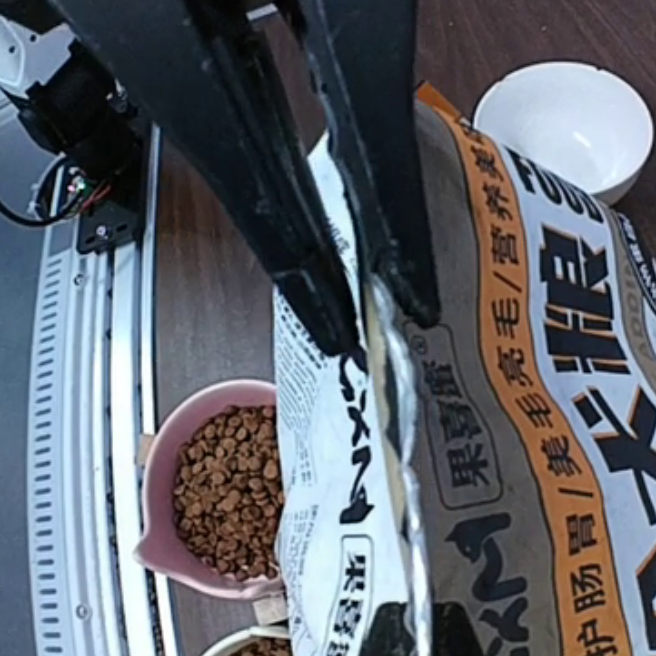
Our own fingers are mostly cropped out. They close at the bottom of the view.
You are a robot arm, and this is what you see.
Report the distance the pink bowl near (159, 551) lies ahead of the fingertips along the gripper's heading. (Unit: millimeters) Tell me briefly. Close to 161 millimetres.
Should the TCP slide left or right to align with the pink bowl near (159, 551)? Tell me briefly. Left, judging by the image.
